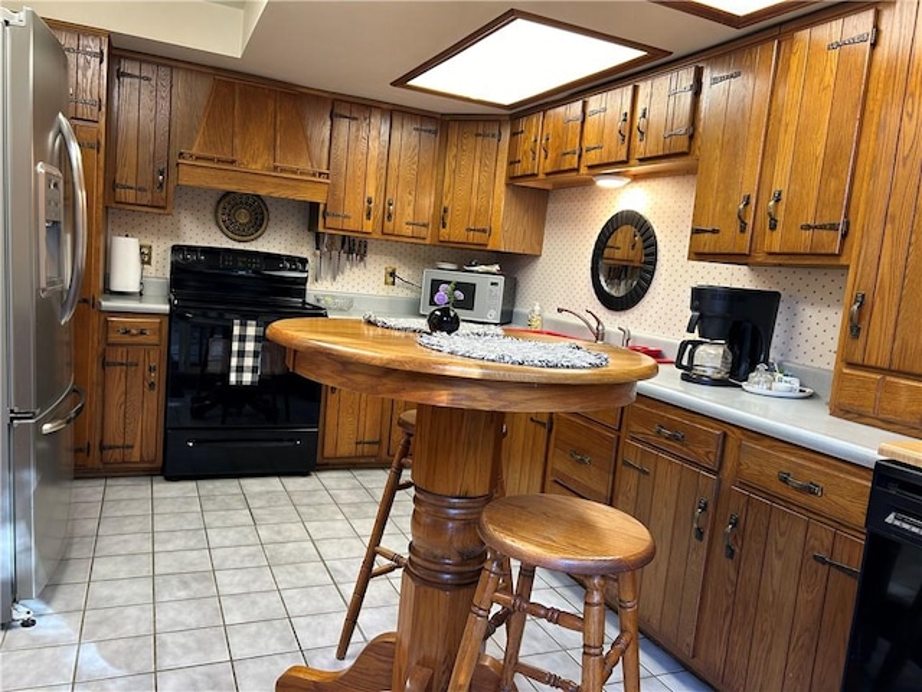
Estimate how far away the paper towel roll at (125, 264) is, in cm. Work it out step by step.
Edges: (125, 236), (124, 293)
Real size ≈ 31.9 cm
Size in the image = √((125 − 124)² + (293 − 236)²) = 57 px
Focal length ≈ 650 px
Distance = focal length × real size ÷ size in the image = 650 × 31.9 ÷ 57 = 363.8 cm
